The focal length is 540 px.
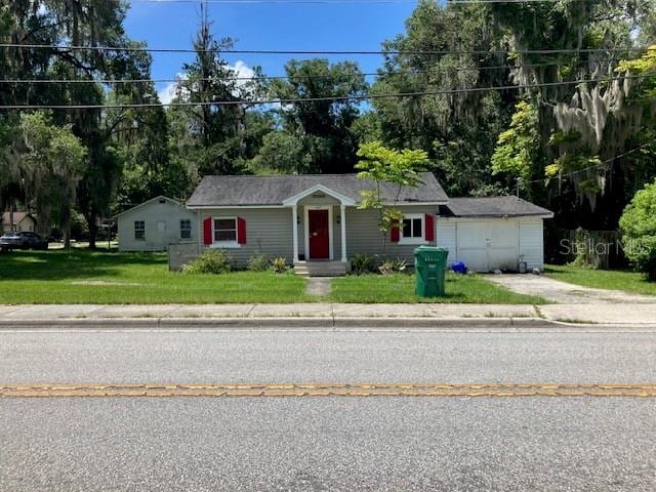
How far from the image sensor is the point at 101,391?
549 cm

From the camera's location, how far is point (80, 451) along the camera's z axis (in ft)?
13.2

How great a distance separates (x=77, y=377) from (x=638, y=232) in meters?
16.1

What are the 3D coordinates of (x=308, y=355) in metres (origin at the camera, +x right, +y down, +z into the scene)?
(-0.26, 1.44, 7.19)

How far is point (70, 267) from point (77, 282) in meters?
6.93

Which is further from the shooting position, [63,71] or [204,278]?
[63,71]

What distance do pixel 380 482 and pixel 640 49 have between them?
924 inches

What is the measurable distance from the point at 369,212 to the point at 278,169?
1736 centimetres

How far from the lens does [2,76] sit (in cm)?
2558

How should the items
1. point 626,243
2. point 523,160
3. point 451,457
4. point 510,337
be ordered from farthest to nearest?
point 523,160 → point 626,243 → point 510,337 → point 451,457

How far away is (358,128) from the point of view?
1491 inches

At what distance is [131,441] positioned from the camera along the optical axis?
13.8 feet

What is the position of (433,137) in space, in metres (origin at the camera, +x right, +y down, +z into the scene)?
(6.31, -6.49, 32.66)

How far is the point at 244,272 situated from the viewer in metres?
20.3

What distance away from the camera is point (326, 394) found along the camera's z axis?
5.38 meters

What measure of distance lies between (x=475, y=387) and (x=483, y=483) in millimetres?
2125

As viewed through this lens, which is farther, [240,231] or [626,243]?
[240,231]

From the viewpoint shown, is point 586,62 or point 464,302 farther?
point 586,62

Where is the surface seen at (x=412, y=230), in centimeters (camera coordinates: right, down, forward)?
(336, -63, 2159)

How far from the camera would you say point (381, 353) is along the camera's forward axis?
289 inches

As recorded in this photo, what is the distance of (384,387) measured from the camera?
5590 mm

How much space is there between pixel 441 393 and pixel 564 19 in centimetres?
2370

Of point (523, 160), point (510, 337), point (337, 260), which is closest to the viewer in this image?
point (510, 337)
